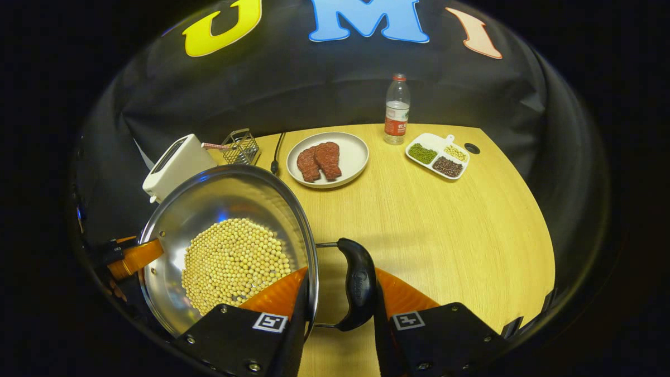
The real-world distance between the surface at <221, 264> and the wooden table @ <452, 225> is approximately 16 inches.
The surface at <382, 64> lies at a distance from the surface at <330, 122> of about 11 inches.
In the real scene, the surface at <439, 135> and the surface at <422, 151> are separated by 6 inches, point to point.
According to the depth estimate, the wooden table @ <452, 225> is 12 inches from the camera.
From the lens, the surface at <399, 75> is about 13 inches away.
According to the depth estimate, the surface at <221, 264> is 7 inches from the camera.
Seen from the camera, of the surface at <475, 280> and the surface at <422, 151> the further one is the surface at <422, 151>.
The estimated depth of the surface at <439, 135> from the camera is 20 inches.
